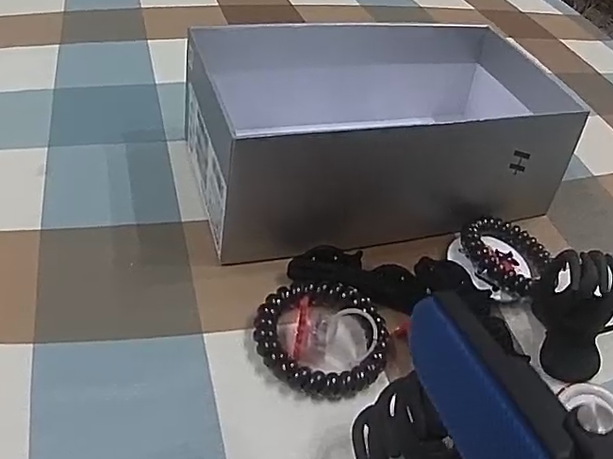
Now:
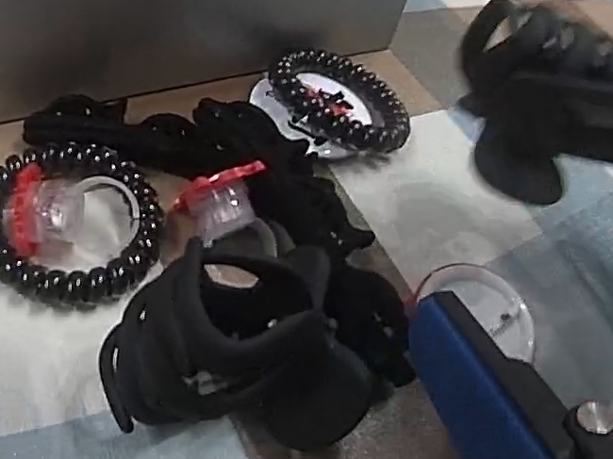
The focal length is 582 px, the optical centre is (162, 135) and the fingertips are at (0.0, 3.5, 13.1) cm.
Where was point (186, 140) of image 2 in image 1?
[404, 285]
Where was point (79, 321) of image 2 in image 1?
[329, 407]
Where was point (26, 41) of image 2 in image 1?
[293, 205]
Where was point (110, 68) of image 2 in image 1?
[348, 226]
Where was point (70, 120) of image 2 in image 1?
[323, 264]
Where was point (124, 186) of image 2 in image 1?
[367, 315]
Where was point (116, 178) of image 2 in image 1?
[360, 310]
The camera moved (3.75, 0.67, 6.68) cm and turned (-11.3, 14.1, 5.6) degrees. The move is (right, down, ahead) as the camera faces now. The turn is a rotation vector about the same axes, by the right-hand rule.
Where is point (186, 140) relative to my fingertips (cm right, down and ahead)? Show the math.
Match in image 1: (404, 285)
Lens distortion: too large to triangulate
Depth by eye ≈ 17.0 cm
Right of the camera = (x - centre x) * depth / focal length = (186 - 162) * 17.0 / 582 = 0.7 cm
Down from the camera = (y - centre y) * depth / focal length = (140 - 135) * 17.0 / 582 = 0.1 cm
From the fingertips = (right, down, depth) - fingertips = (0.7, 0.1, 17.0) - (0.0, 3.5, 13.1) = (0.7, -3.4, 3.9) cm
Would closing now pinch that exact spot? no
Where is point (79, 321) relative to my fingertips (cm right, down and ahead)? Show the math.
Match in image 1: (329, 407)
Lens distortion: too large to triangulate
Depth by eye ≈ 13.7 cm
Right of the camera ≈ -2.0 cm
Down from the camera ≈ 4.6 cm
From the fingertips = (right, down, depth) - fingertips = (-2.0, 4.6, 13.7) - (0.0, 3.5, 13.1) = (-2.0, 1.1, 0.6) cm
Would closing now pinch that exact spot? maybe
